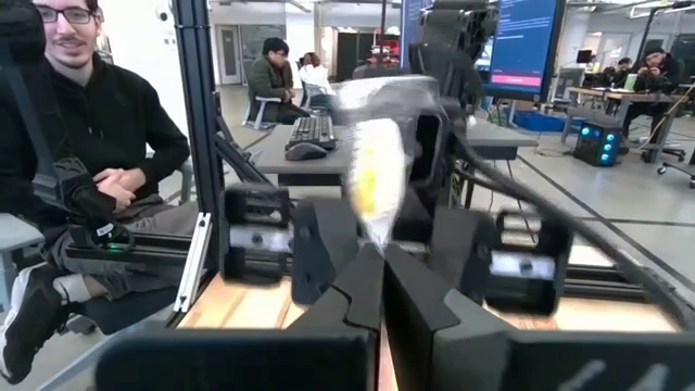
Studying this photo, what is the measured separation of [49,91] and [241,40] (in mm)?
4388

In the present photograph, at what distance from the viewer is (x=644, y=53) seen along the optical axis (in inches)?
170.99

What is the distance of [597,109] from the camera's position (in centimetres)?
461.4

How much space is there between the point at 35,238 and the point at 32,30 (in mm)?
559

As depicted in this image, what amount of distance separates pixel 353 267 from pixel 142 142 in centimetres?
124.4

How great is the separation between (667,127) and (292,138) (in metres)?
5.081

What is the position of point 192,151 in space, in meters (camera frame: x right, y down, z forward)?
(-0.232, -0.067, 0.527)

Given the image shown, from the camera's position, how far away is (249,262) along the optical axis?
0.638ft

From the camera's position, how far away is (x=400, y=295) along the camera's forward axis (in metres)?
0.077

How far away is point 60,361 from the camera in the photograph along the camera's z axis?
136.7 cm

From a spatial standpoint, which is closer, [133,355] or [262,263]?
[133,355]

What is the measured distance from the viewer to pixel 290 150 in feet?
3.244

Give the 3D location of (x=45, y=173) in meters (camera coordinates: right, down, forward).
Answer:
(-0.478, -0.036, 0.551)

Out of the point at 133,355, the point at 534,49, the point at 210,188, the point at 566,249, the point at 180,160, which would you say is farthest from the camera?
the point at 180,160

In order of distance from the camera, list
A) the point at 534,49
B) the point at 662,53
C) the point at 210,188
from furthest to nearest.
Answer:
the point at 662,53, the point at 534,49, the point at 210,188

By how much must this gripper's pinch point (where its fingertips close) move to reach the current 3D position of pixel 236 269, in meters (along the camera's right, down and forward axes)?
(-0.072, 0.022, 0.086)

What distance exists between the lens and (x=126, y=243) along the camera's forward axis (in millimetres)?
641

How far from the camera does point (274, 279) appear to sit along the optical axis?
19.4 cm

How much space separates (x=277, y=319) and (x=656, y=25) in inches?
228.31

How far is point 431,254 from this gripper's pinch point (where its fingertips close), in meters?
0.054

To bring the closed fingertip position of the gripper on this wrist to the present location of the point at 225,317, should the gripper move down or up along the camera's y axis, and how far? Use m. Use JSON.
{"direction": "down", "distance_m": 0.153}

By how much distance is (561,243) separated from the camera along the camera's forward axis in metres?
0.177

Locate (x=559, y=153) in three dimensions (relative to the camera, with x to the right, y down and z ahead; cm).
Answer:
(286.6, -57.4, 471.8)

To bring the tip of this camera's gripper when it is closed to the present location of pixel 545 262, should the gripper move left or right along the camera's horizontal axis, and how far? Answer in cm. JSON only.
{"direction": "right", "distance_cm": 9.3}

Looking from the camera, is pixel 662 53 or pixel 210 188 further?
pixel 662 53

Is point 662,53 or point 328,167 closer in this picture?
point 328,167

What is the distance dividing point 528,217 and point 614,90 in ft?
18.127
